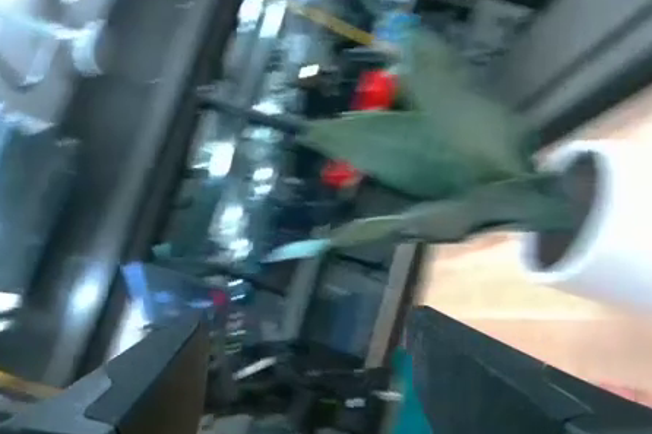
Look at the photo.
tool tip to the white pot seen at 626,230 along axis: 5.7 inches
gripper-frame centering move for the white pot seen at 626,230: 7.2 inches right and 1.0 inches down
